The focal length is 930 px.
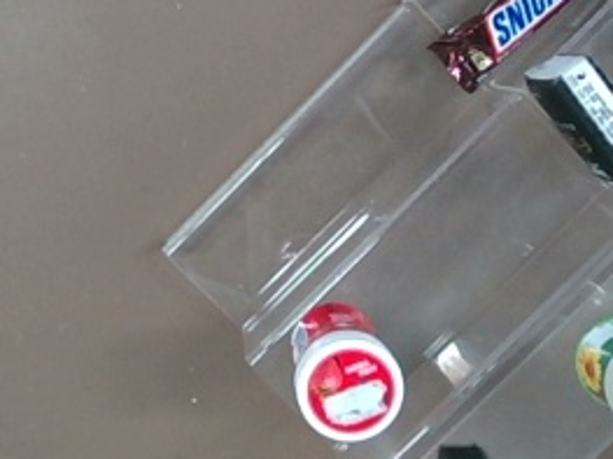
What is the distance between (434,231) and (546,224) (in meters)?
0.074

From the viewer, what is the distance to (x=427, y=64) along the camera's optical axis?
60.8cm

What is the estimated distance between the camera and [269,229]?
24.32 inches

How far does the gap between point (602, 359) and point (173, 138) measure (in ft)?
0.960

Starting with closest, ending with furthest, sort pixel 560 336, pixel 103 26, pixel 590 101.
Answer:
1. pixel 590 101
2. pixel 560 336
3. pixel 103 26

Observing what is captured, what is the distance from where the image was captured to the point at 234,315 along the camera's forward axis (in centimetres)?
62.3

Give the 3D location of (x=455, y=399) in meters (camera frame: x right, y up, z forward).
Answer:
(0.082, -0.094, 0.536)

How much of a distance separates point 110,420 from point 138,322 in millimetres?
70

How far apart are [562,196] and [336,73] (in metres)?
0.170

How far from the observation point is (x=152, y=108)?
23.48 inches

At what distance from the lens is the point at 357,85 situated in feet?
1.983

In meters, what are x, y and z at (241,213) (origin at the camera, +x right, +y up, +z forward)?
(-0.043, 0.011, 0.613)

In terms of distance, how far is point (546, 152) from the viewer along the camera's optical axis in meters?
0.618

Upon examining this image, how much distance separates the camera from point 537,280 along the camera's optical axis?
2.054 ft

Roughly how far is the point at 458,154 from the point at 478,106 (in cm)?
3.5

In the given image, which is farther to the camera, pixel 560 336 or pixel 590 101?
pixel 560 336

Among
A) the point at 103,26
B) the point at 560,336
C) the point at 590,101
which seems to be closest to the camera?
the point at 590,101

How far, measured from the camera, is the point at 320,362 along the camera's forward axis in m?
0.432

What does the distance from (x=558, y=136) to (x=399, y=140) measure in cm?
9.9

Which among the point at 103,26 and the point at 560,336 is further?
the point at 103,26

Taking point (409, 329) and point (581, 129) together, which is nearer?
point (581, 129)

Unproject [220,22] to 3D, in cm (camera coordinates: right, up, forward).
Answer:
(-5.6, 13.5, 59.2)

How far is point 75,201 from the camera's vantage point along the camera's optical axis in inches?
23.70
